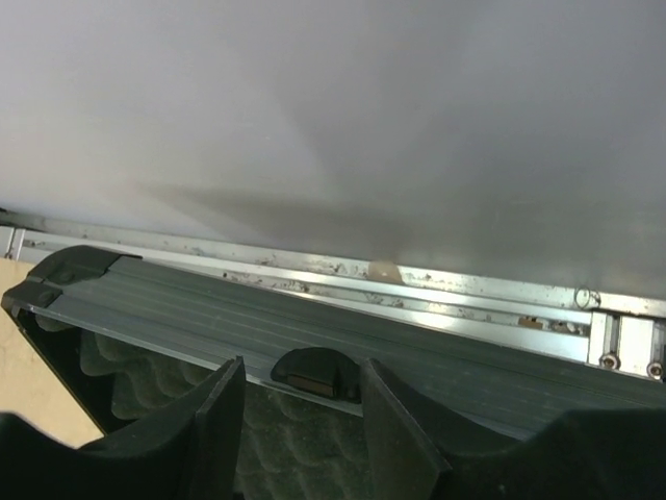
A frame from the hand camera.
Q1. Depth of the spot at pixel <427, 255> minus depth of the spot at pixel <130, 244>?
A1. approx. -4.9 inches

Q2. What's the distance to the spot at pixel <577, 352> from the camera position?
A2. approx. 13.6 inches

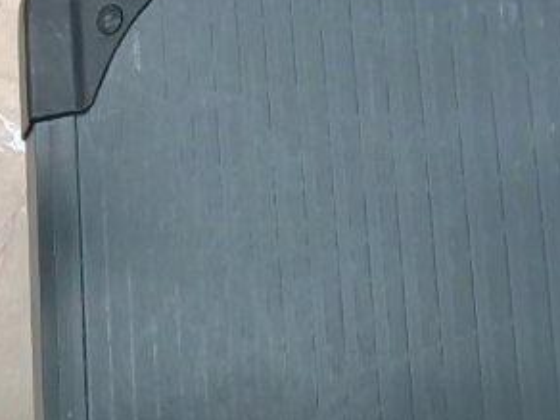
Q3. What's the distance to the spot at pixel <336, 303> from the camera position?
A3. approx. 5.4 inches

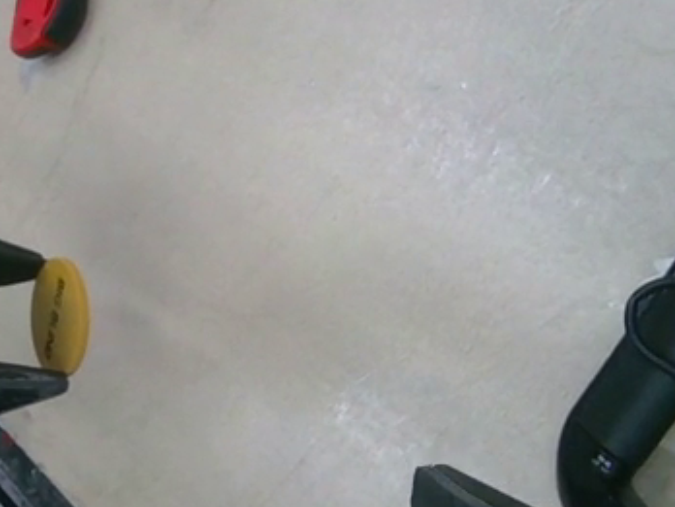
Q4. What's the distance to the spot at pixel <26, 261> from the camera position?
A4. approx. 12.5 inches

